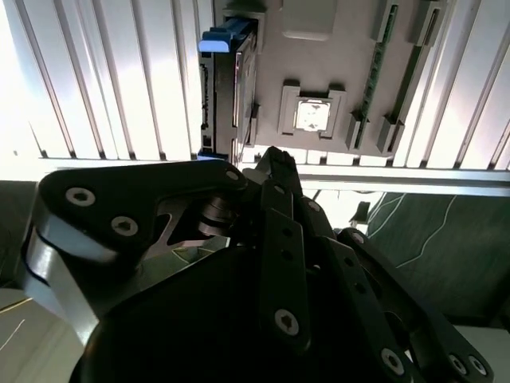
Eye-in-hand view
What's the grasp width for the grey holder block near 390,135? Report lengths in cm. ~2 centimetres
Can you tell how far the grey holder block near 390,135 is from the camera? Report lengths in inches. ~13 inches
